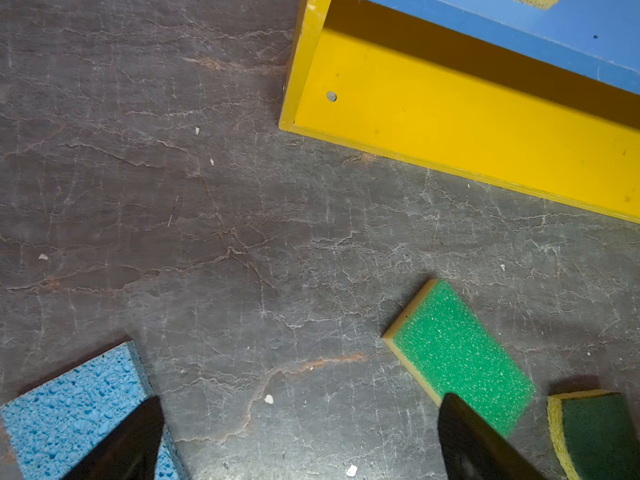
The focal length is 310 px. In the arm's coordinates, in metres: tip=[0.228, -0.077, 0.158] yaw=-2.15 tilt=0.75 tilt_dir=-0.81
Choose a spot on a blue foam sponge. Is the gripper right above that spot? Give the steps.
Blue foam sponge: pixel (61, 419)
Spot straight below the gripper: (258, 358)
Error right in the image: about -0.123 m
Error up in the image: about -0.030 m
Image right, in the arm's axes = (cos(yaw), sin(yaw)) = (cos(-2.15), sin(-2.15)) = (-0.547, -0.837)
Image up, in the arm's axes = (-sin(yaw), cos(yaw)) = (0.837, -0.547)
Move = error right * image right + error up * image up = -0.123 * (-0.547, -0.837) + (-0.030) * (0.837, -0.547) = (0.042, 0.119) m
New position = tip + move = (0.228, -0.077) + (0.042, 0.119) = (0.270, 0.042) m
Distance to move = sqrt(0.042^2 + 0.119^2) = 0.126 m
Lined up (within 0.02 m)? 0.126 >= 0.02, so no
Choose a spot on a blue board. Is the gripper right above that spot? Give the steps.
Blue board: pixel (620, 8)
Spot straight below the gripper: (258, 358)
Error right in the image: about 0.196 m
Error up in the image: about 0.194 m
Image right, in the arm's axes = (cos(yaw), sin(yaw)) = (cos(-2.15), sin(-2.15)) = (-0.547, -0.837)
Image up, in the arm's axes = (-sin(yaw), cos(yaw)) = (0.837, -0.547)
Move = error right * image right + error up * image up = 0.196 * (-0.547, -0.837) + 0.194 * (0.837, -0.547) = (0.055, -0.270) m
New position = tip + move = (0.228, -0.077) + (0.055, -0.270) = (0.283, -0.347) m
Distance to move = sqrt(0.055^2 + (-0.270)^2) = 0.276 m
Lined up (within 0.02 m)? 0.276 >= 0.02, so no
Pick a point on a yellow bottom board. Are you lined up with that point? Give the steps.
Yellow bottom board: pixel (441, 100)
Spot straight below the gripper: (258, 358)
Error right in the image: about 0.172 m
Error up in the image: about 0.225 m
Image right, in the arm's axes = (cos(yaw), sin(yaw)) = (cos(-2.15), sin(-2.15)) = (-0.547, -0.837)
Image up, in the arm's axes = (-sin(yaw), cos(yaw)) = (0.837, -0.547)
Move = error right * image right + error up * image up = 0.172 * (-0.547, -0.837) + 0.225 * (0.837, -0.547) = (0.094, -0.267) m
New position = tip + move = (0.228, -0.077) + (0.094, -0.267) = (0.322, -0.344) m
Distance to move = sqrt(0.094^2 + (-0.267)^2) = 0.283 m
Lined up (within 0.02 m)? 0.283 >= 0.02, so no
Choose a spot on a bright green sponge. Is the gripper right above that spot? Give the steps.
Bright green sponge: pixel (438, 339)
Spot straight below the gripper: (258, 358)
Error right in the image: about 0.140 m
Error up in the image: about 0.012 m
Image right, in the arm's axes = (cos(yaw), sin(yaw)) = (cos(-2.15), sin(-2.15)) = (-0.547, -0.837)
Image up, in the arm's axes = (-sin(yaw), cos(yaw)) = (0.837, -0.547)
Move = error right * image right + error up * image up = 0.140 * (-0.547, -0.837) + 0.012 * (0.837, -0.547) = (-0.067, -0.124) m
New position = tip + move = (0.228, -0.077) + (-0.067, -0.124) = (0.161, -0.201) m
Distance to move = sqrt((-0.067)^2 + (-0.124)^2) = 0.141 m
Lined up (within 0.02 m)? 0.141 >= 0.02, so no
